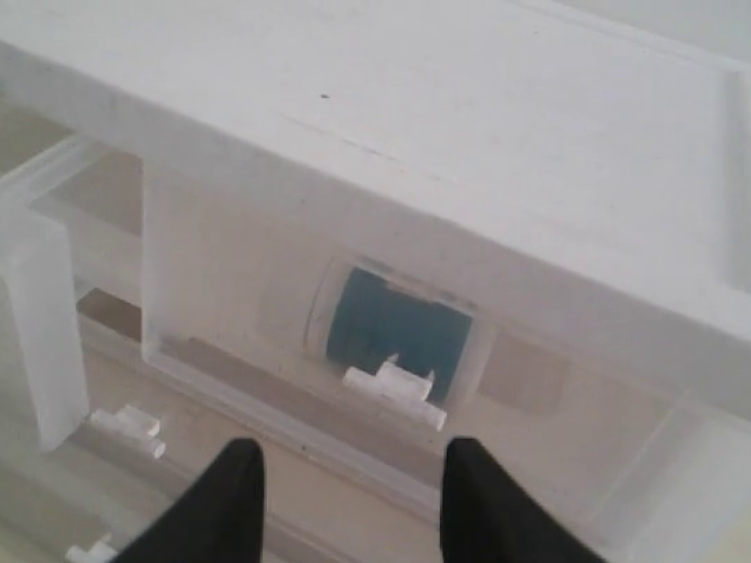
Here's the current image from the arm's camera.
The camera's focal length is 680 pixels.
What is the current distance between the fingertips and the bottle at (400, 334)? Reply in plain English.
Straight-line range from the fingertips to the bottle at (400, 334): 7.5 centimetres.
